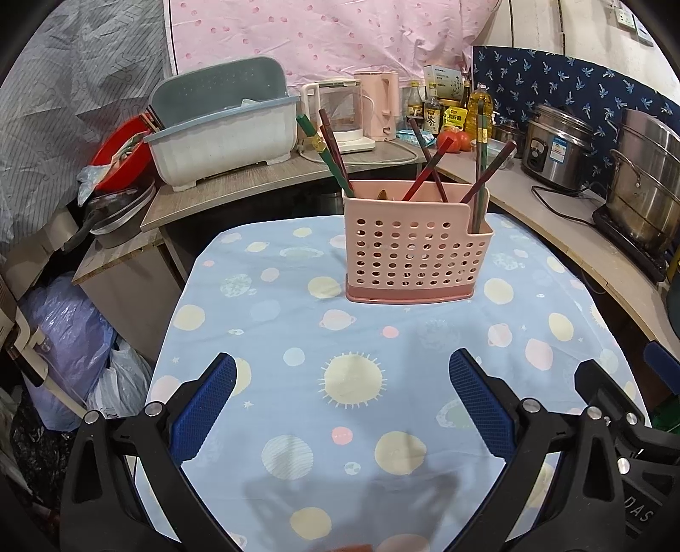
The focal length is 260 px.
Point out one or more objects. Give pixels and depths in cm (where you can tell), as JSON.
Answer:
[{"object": "pink perforated utensil holder", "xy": [415, 251], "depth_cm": 29.2}, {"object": "white dish rack", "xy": [225, 140], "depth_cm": 52.7}, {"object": "blue planet-print cloth", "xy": [361, 424], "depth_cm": 22.5}, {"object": "glass kettle", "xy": [340, 115]}]

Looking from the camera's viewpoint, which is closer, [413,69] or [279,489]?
[279,489]

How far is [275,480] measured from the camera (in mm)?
181

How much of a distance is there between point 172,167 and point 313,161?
36.6cm

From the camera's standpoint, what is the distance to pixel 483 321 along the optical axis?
0.309 metres

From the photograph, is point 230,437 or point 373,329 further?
point 373,329

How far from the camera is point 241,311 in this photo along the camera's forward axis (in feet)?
1.119

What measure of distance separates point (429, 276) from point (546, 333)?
0.201 m

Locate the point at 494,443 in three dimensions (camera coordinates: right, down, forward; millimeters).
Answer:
(48, 53, 58)

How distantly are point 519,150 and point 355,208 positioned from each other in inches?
38.84

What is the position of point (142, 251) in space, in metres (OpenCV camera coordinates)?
(-0.520, -0.064, 0.541)

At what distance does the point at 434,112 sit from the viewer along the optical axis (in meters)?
0.875

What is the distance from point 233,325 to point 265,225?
0.262m

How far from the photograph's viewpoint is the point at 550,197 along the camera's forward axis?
551 millimetres

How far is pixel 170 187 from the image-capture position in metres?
0.620

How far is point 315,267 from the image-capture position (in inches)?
16.05

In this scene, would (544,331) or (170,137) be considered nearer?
(544,331)

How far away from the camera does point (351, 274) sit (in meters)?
0.329
